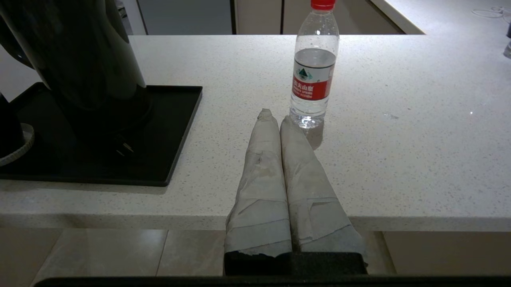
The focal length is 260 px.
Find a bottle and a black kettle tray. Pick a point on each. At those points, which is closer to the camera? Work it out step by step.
Bottle: pixel (316, 47), depth: about 35.1 cm
Black kettle tray: pixel (61, 160), depth: about 39.5 cm
Comparison: 35.1 < 39.5
Closer: bottle
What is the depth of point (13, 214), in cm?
33.8
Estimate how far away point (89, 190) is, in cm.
36.2
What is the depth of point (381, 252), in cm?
107.0
